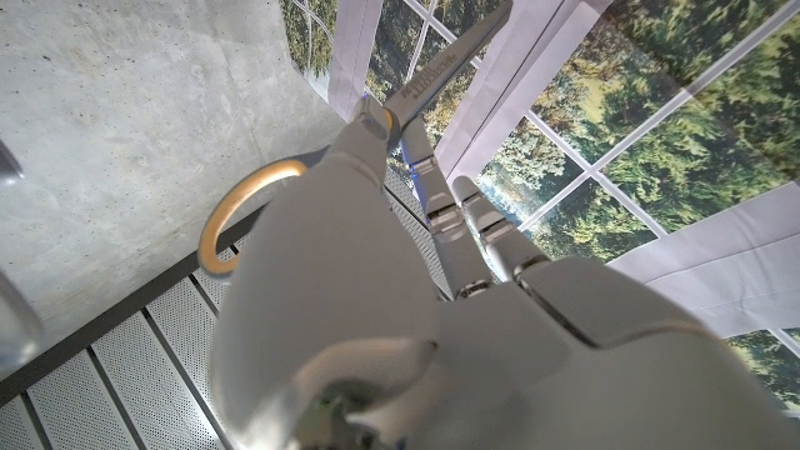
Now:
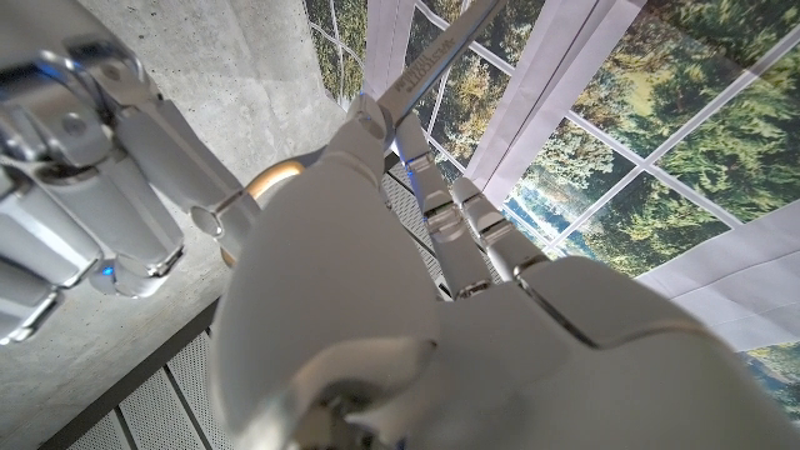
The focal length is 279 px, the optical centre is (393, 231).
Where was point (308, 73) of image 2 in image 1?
[273, 39]
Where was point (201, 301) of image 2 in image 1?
[137, 278]
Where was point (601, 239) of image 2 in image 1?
[548, 240]
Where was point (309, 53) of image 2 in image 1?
[276, 18]
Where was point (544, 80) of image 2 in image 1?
[508, 77]
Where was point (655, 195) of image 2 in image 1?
[598, 201]
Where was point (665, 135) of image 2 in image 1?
[611, 144]
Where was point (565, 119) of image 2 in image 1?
[525, 118]
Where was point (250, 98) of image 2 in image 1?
[204, 57]
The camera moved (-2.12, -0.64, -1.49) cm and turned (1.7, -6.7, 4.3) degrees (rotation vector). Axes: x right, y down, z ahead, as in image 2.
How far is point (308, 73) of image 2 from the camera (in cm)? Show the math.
Match in image 1: (273, 39)
Lens distortion: small, but non-square pixels can throw off triangulation
Depth by eye ≈ 102.1 cm
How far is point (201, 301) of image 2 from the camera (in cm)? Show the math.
Match in image 1: (137, 278)
Lens distortion: small
Corrected for the turn = (137, 278) rotated by (-1.7, 6.7, -4.3) degrees = (194, 298)
Disparity in x = 194 - 201 = -7 px, too small to triangulate
Depth by eye ≈ 129.4 cm
